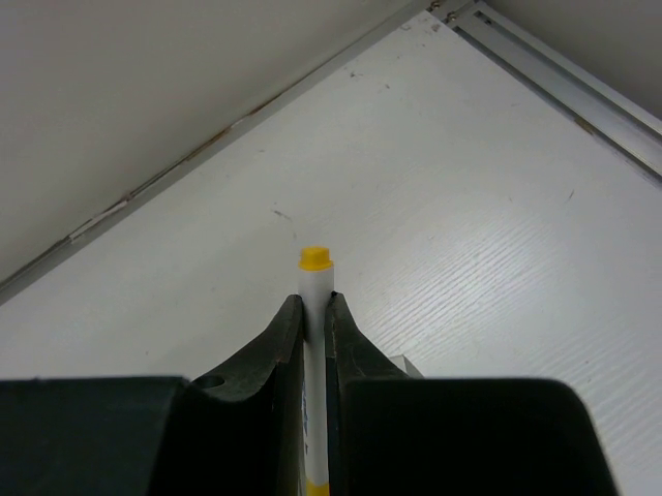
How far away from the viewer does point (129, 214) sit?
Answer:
Measured from the camera, point (129, 214) is 468 mm away.
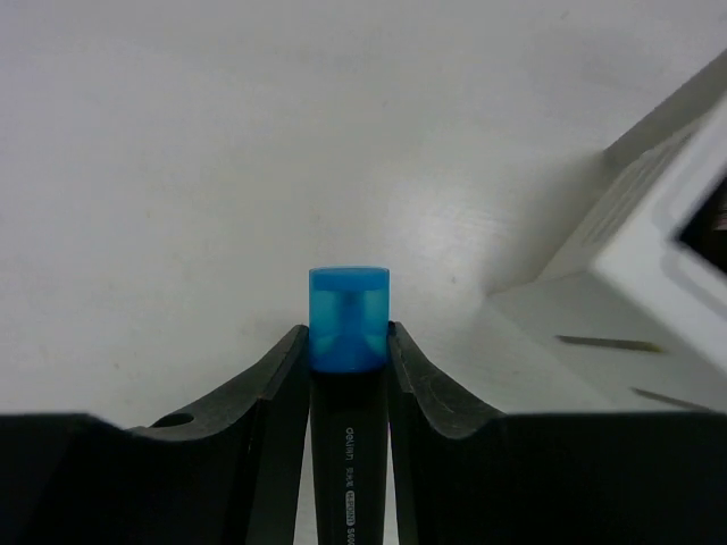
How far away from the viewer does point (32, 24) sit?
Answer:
Measured from the camera, point (32, 24) is 280 mm away.
